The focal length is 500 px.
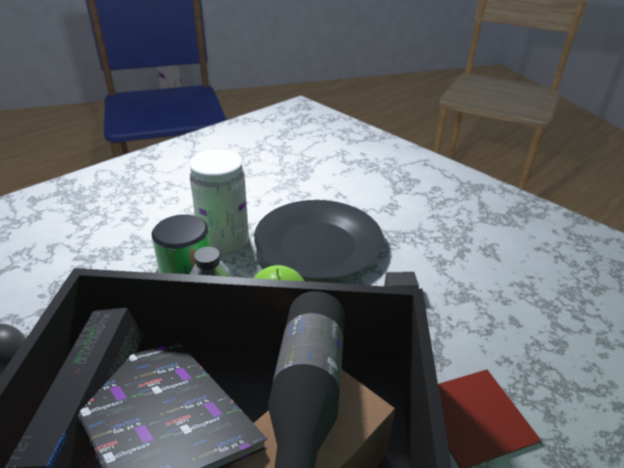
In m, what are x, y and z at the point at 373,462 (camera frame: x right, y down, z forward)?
(0.061, 0.227, 0.502)

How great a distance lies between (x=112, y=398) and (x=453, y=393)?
1.227ft

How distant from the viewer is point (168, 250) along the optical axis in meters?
0.641

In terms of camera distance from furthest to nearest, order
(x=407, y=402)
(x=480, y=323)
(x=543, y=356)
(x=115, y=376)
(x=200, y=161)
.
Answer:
1. (x=200, y=161)
2. (x=480, y=323)
3. (x=543, y=356)
4. (x=407, y=402)
5. (x=115, y=376)

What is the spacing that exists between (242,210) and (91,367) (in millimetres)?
343

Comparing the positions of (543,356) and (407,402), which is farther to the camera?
(543,356)

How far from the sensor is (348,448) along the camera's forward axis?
44.5cm

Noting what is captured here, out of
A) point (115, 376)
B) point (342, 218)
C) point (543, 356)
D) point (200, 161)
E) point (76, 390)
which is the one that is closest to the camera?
point (76, 390)

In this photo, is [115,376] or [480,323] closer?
[115,376]

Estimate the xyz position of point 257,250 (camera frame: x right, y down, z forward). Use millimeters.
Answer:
(-88, 27, 805)

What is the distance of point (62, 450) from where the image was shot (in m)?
0.421

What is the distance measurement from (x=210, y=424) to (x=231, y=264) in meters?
0.352

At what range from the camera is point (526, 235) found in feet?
2.802

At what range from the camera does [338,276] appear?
76.0 cm

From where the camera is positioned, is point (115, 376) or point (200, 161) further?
point (200, 161)

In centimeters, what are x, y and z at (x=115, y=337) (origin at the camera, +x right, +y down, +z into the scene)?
(-20.1, 10.6, 51.5)

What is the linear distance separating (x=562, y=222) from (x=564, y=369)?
1.123 feet

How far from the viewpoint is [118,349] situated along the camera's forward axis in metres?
0.519

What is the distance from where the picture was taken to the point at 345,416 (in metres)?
0.471

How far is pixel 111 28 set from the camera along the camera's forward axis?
1924 mm

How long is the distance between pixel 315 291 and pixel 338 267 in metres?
0.201

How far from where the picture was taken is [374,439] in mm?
470

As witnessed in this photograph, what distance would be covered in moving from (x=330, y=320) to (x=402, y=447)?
0.544ft
